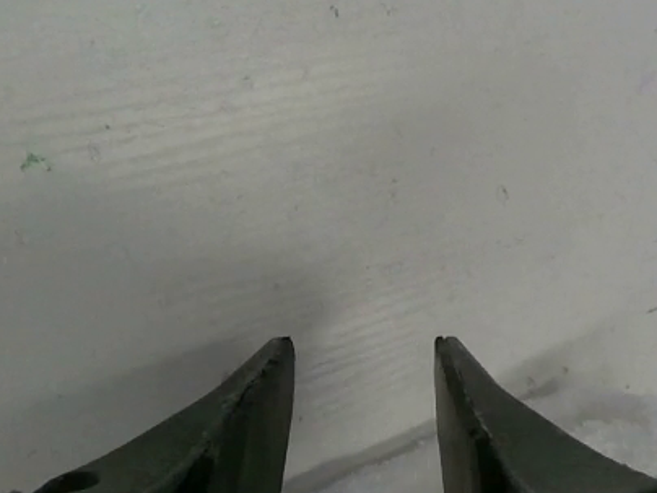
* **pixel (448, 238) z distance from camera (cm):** 19.9
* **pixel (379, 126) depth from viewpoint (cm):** 18.9
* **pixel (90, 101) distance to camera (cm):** 16.2
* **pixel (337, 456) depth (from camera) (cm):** 18.8
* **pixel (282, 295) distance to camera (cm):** 18.1
